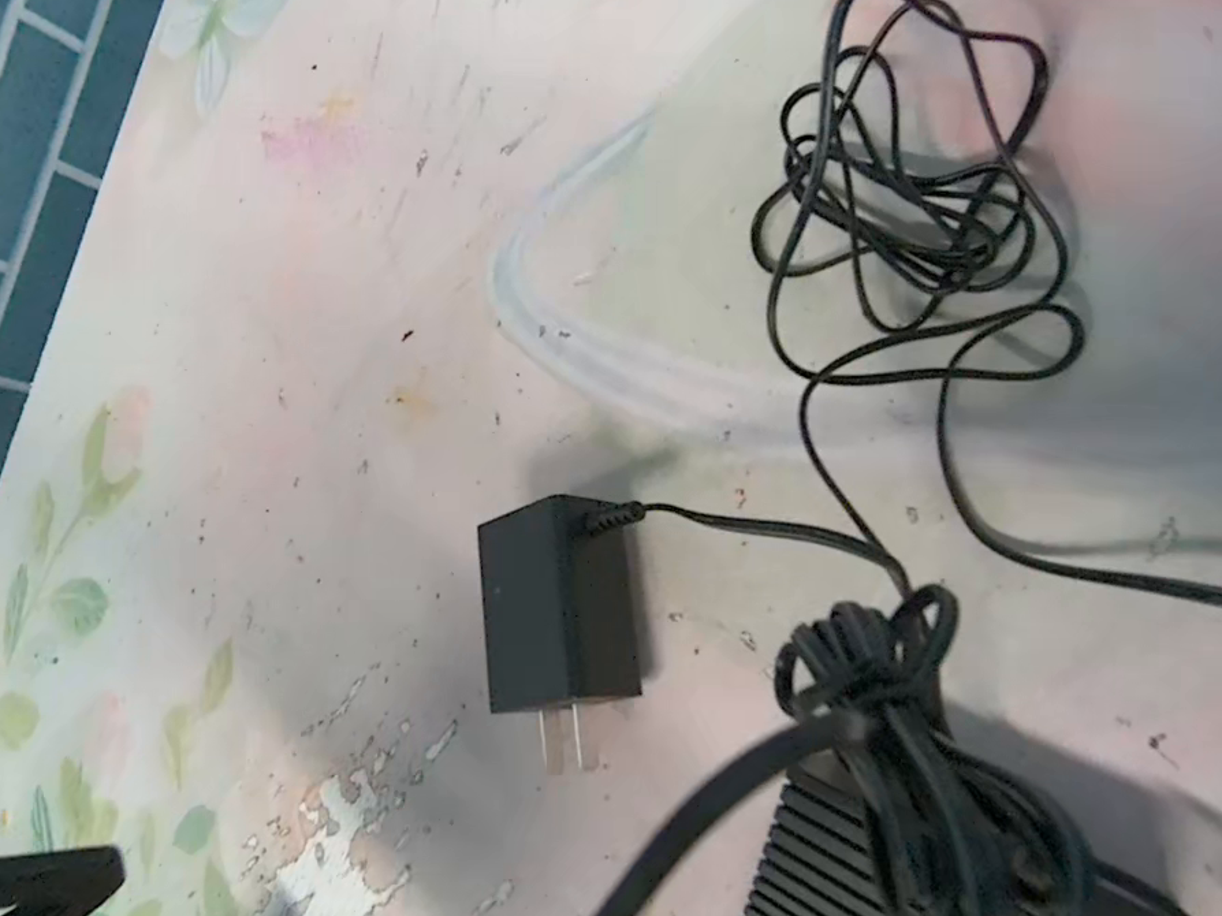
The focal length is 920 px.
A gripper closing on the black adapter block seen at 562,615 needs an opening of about 1.6 inches.
